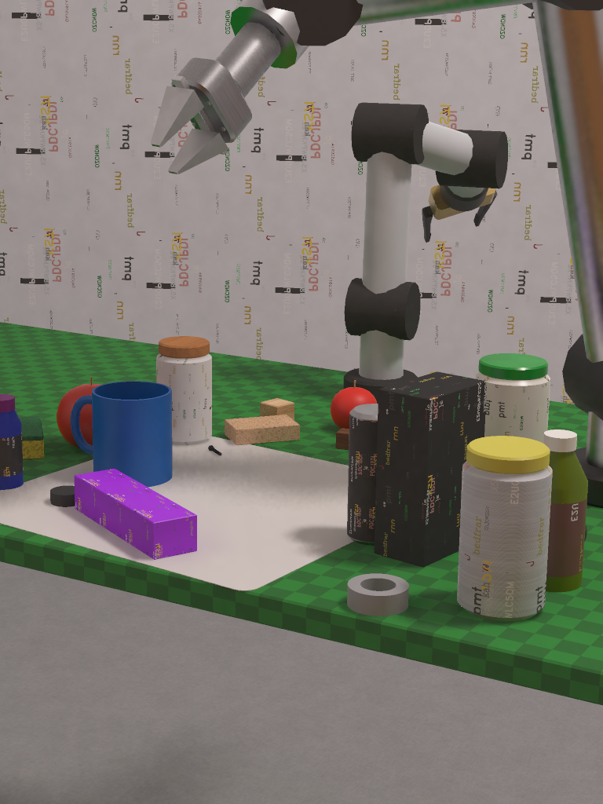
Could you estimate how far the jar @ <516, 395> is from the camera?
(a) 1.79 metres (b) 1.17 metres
a
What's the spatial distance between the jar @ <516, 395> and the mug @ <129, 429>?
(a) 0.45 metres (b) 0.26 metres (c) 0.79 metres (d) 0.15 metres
a
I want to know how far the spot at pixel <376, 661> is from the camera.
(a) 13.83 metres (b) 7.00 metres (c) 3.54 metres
c
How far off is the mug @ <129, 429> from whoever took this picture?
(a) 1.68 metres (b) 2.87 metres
a
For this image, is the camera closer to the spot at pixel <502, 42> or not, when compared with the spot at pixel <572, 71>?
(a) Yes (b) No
b
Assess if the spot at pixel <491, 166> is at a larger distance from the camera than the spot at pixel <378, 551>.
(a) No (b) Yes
b
